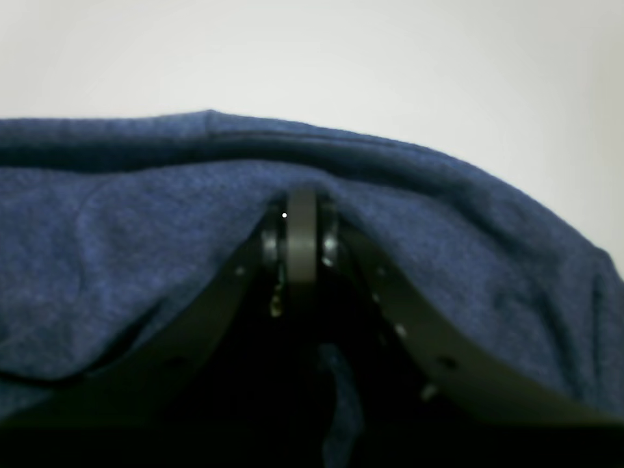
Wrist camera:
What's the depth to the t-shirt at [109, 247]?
11.4 centimeters

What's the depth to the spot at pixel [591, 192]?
12.9 centimeters

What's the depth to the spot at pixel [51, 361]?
10.7 centimeters

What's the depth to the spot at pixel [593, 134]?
13.1 centimeters

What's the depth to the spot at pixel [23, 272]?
11.4 centimeters

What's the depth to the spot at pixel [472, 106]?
12.8 centimeters

